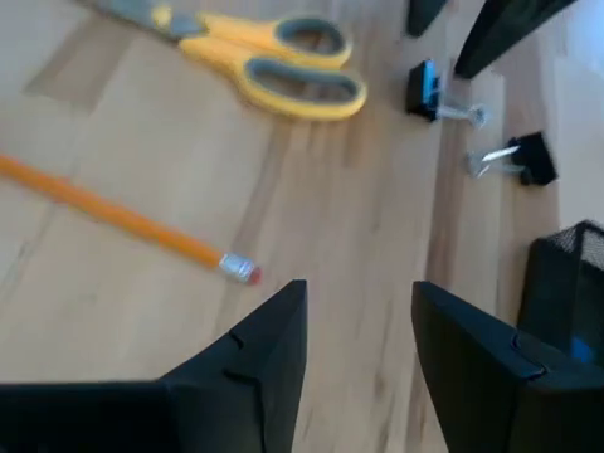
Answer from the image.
How far do I shift left or right to line up with the orange pencil (centimetres)? Number only. Positive means right. -5.2
The orange pencil: still ahead of the fingertips after they advance 10 centimetres in the direction they face? (Y/N) N.
